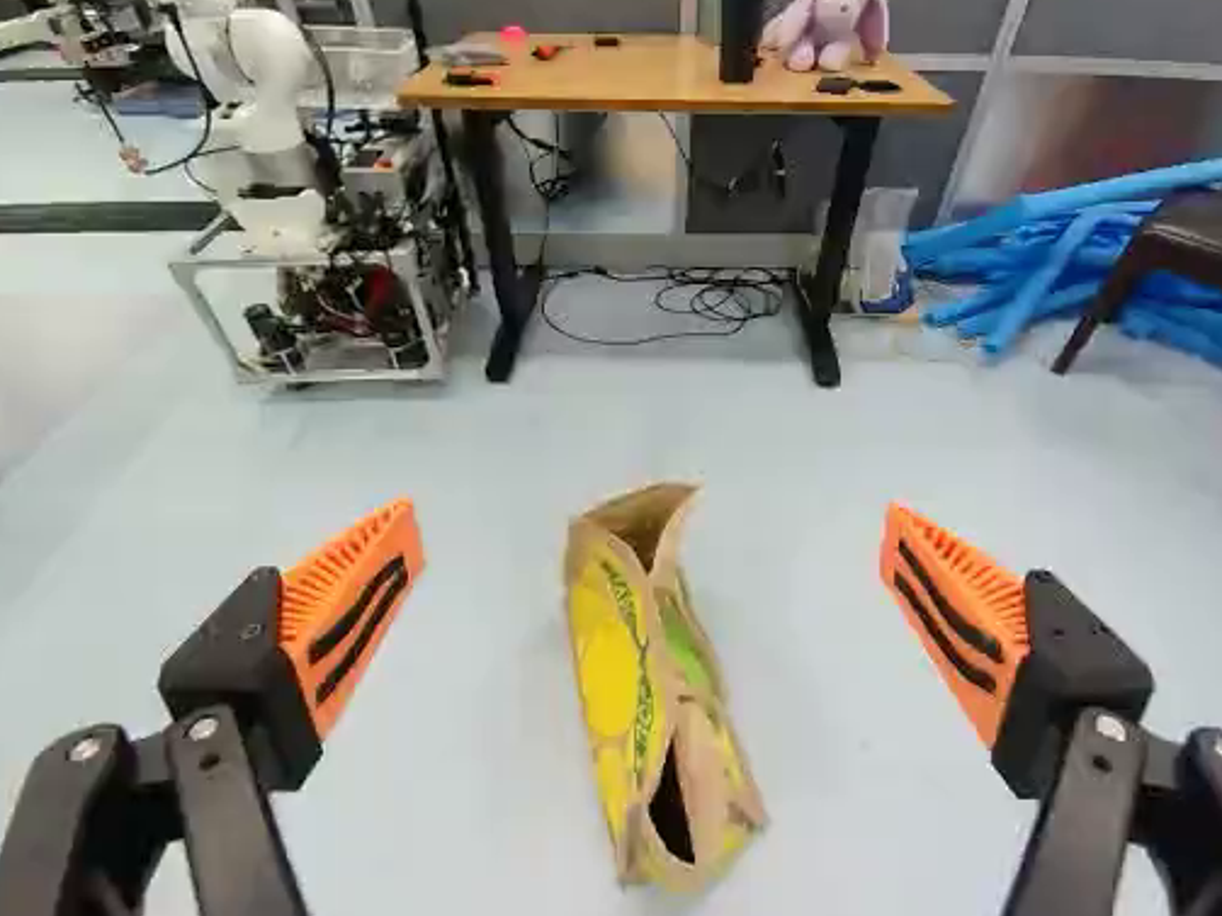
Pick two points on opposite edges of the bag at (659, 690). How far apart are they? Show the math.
True span: about 21.3 cm
Opposite edges: (582, 707), (720, 678)
Span in the image = sqrt((720 - 582)^2 + (707 - 678)^2) = 141 px
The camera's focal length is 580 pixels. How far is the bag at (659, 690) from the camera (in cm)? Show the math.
Distance = focal length * true span / span in the image = 580 * 21.3 / 141 = 87.6 cm
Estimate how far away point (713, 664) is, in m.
0.933
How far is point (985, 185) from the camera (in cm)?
175.8
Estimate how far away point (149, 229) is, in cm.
223.0
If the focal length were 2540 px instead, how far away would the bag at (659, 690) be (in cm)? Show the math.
Distance = focal length * true span / span in the image = 2540 * 21.3 / 141 = 383.7 cm
